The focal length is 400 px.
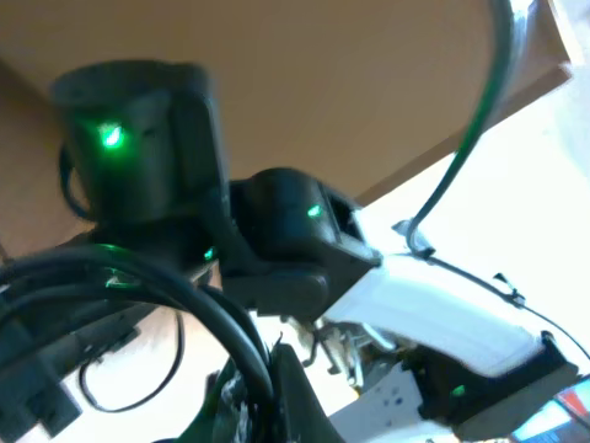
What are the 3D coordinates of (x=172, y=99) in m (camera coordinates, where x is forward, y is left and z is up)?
(0.159, 0.050, 0.050)

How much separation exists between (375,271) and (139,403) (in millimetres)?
458

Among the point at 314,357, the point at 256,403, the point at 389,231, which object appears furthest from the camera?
the point at 314,357

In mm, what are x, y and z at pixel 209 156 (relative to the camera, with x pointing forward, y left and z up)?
(178, 39, 29)

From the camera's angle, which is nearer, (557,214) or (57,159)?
(57,159)

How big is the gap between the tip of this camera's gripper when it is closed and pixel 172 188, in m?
0.110

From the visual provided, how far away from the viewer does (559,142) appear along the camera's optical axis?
2.672m

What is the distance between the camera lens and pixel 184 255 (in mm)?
200

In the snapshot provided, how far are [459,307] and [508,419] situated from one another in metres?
0.147

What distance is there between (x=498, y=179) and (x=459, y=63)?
90.33 inches

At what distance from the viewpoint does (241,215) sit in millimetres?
217

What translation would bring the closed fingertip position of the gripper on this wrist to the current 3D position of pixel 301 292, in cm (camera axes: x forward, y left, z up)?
(11.5, -1.0, -0.3)

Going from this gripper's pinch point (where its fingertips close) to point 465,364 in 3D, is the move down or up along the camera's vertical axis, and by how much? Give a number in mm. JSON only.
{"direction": "down", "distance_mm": 79}

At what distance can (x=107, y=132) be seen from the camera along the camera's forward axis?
153mm

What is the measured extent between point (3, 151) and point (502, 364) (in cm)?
70.5

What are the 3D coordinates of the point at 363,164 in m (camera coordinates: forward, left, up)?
(0.838, -0.139, 0.119)

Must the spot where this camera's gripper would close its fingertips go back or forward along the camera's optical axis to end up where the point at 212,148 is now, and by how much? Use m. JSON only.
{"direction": "forward", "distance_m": 0.080}

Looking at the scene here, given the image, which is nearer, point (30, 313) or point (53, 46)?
point (30, 313)

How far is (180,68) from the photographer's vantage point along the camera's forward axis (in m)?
0.174

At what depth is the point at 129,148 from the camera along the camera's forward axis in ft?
0.526

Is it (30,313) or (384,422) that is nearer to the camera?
(30,313)

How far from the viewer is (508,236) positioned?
298.1 centimetres

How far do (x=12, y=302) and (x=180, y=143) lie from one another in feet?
0.317

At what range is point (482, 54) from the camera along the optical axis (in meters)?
0.719

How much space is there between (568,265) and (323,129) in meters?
3.140

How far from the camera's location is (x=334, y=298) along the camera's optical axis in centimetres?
23.3

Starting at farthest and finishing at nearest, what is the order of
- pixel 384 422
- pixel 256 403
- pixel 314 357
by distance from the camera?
pixel 314 357 → pixel 384 422 → pixel 256 403
